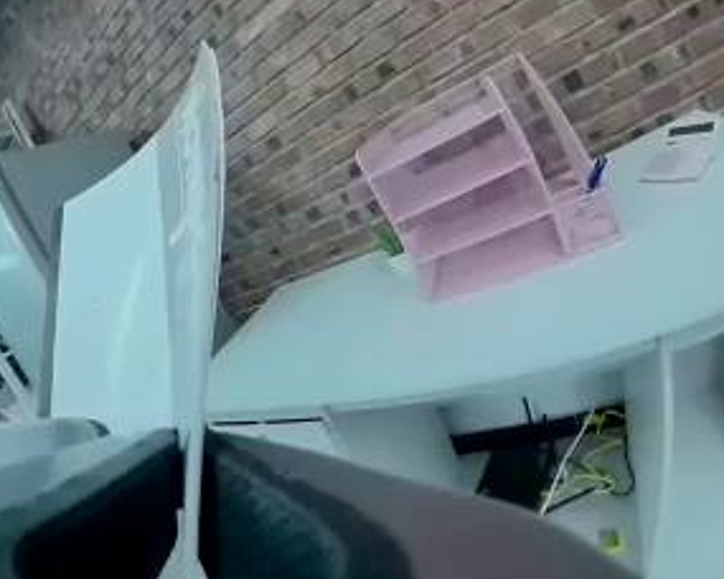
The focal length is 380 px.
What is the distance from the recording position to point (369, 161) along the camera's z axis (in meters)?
0.649

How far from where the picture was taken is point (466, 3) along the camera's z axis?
78.2 cm

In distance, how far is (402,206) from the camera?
0.659m

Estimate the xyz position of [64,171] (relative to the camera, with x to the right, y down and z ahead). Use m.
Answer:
(-0.775, -0.322, 0.786)

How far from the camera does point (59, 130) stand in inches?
44.49

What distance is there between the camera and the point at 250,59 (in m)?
0.913

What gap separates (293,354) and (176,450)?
28.50 inches

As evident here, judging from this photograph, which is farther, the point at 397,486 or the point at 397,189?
the point at 397,189

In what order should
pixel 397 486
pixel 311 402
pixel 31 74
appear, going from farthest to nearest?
pixel 31 74 → pixel 311 402 → pixel 397 486

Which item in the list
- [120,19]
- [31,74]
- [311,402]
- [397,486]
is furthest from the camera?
[31,74]

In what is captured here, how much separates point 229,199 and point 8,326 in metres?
0.825

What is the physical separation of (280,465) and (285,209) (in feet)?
3.531

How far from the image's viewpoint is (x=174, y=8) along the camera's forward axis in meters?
0.856

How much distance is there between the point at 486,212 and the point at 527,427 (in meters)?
0.739

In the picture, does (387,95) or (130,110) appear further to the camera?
(130,110)

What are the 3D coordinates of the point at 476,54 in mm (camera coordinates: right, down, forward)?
(293, -507, 836)

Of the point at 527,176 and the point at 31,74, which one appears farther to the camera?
the point at 31,74

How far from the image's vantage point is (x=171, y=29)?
2.909ft

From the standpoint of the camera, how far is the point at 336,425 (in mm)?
686

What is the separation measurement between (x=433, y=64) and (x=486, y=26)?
147mm

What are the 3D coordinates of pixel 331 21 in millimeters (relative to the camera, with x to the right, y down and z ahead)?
(-25, -647, 842)

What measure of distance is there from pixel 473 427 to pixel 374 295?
0.611 meters

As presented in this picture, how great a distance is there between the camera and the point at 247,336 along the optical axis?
0.988 metres
